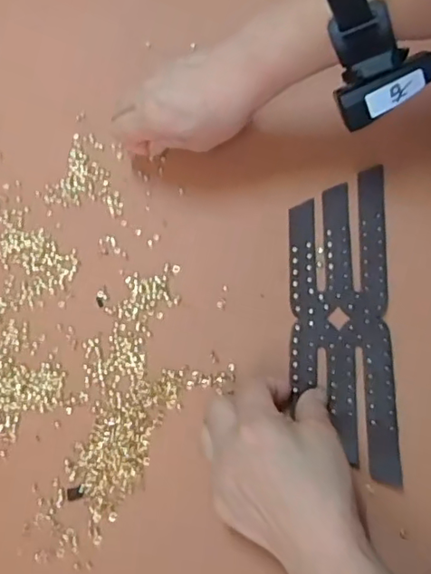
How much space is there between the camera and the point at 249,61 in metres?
0.361

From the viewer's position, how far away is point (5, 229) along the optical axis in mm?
447

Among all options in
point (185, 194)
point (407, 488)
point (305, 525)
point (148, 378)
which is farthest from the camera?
point (185, 194)

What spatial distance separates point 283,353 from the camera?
0.393 m

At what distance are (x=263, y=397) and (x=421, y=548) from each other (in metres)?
0.136

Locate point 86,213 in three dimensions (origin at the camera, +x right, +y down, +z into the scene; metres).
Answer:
(-0.099, -0.057, 0.445)

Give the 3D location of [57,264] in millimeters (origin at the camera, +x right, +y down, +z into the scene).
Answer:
(-118, -17, 433)

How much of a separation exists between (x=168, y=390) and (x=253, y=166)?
0.184m

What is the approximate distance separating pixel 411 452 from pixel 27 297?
0.294 meters

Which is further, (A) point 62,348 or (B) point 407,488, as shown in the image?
(A) point 62,348

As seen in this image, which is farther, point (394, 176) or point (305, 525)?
point (394, 176)

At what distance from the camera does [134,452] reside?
15.07 inches

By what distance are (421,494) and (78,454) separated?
8.94 inches

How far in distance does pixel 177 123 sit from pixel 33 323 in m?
0.177

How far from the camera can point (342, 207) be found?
419mm

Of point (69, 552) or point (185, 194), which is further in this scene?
point (185, 194)

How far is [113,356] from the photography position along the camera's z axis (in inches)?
15.96

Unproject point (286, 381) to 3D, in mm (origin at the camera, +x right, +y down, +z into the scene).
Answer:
(48, 64, 382)

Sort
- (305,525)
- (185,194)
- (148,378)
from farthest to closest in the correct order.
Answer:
(185,194)
(148,378)
(305,525)

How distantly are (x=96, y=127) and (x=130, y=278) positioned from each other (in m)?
0.135

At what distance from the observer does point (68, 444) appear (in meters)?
0.391

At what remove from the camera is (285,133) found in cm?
44.4

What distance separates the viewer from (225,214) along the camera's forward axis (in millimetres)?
434
